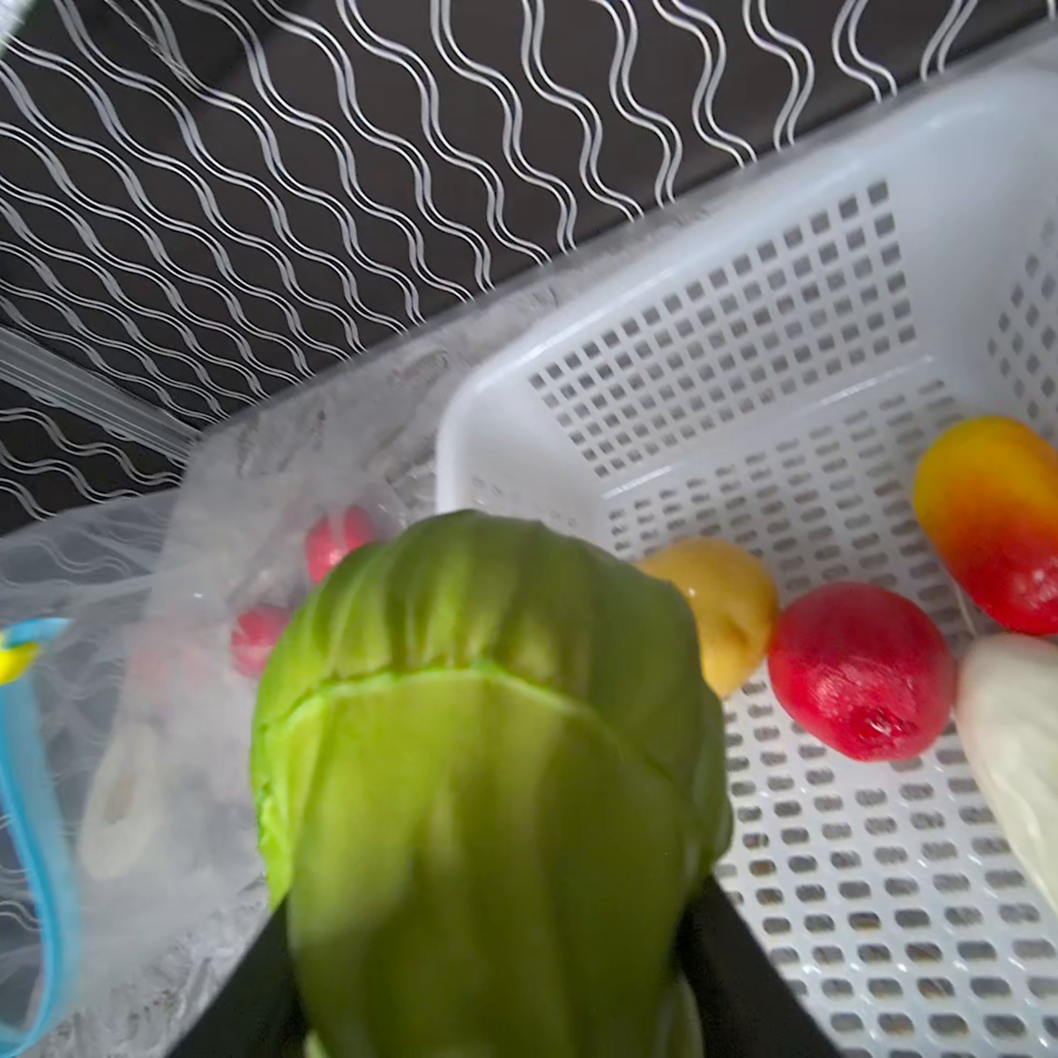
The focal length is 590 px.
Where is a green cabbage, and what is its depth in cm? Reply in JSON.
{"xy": [494, 817], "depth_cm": 6.4}
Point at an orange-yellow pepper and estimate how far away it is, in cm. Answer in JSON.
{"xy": [1023, 534], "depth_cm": 19.7}
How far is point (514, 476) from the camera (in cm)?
31.2
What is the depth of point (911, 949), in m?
0.213
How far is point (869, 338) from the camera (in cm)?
27.1
